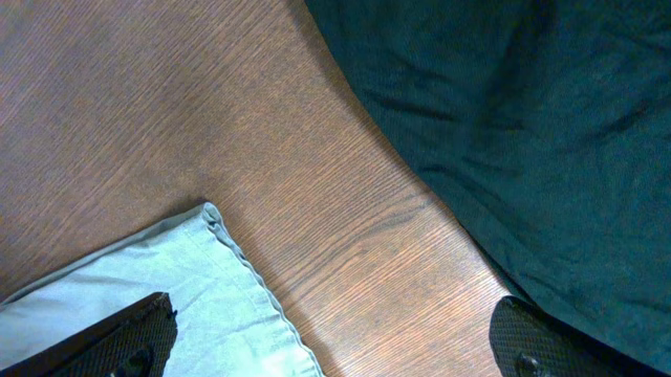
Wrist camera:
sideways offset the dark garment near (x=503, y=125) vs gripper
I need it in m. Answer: Right 0.121 m
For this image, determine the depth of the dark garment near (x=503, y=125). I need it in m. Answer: 0.241 m
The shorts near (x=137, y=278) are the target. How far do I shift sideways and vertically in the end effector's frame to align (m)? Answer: Left 0.176 m and down 0.130 m
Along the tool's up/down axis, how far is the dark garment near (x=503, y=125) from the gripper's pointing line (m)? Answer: Up 0.011 m
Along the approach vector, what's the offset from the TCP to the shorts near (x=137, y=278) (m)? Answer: 0.169 m
